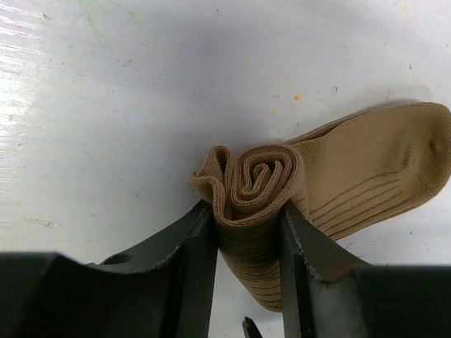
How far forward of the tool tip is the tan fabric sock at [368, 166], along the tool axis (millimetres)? 35
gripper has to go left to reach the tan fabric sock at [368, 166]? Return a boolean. False
